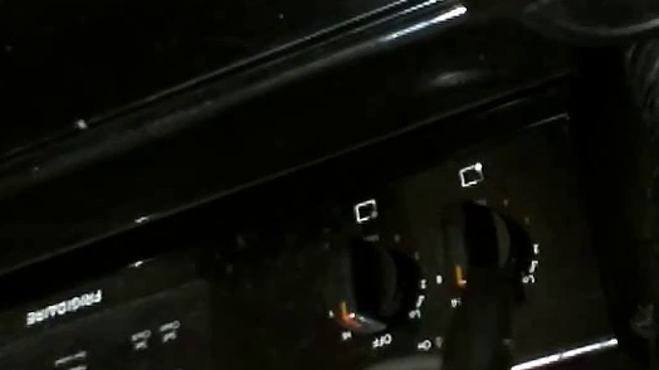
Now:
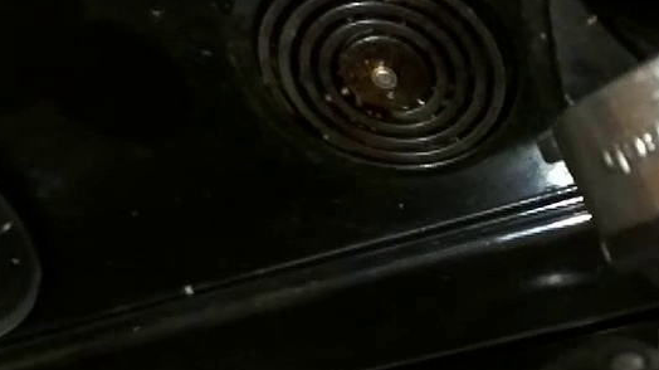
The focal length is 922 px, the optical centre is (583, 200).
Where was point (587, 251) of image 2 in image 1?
[472, 45]
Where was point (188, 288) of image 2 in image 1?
[80, 123]
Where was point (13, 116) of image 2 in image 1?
out of view
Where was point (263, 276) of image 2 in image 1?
[154, 102]
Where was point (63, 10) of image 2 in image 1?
out of view
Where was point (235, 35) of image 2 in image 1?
out of view
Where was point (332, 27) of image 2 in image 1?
out of view
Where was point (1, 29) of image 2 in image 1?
out of view
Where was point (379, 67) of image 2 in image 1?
out of view
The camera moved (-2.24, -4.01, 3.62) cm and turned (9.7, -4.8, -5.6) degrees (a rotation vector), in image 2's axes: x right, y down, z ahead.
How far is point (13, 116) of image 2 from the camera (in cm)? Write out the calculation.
In image 1: out of view, so can't triangulate
Depth ≈ 60.7 cm
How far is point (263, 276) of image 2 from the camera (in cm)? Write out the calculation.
In image 1: (154, 102)
Lens distortion: small
Without the rotation = (154, 102) rotated by (-9.7, 4.8, 5.6) degrees = (251, 223)
Disparity in y = 223 − 276 = -53 px
Pixels from centre = 223 − 200 = 23 px
Depth = (focal length × move down − pixels from centre × move ahead) ÷ disparity = (922 × (-4.01) − 23 × 3.62) ÷ (-53) = (-3697.22 − 83.26) ÷ (-53) = -3780.48 ÷ (-53) = 71.3 cm
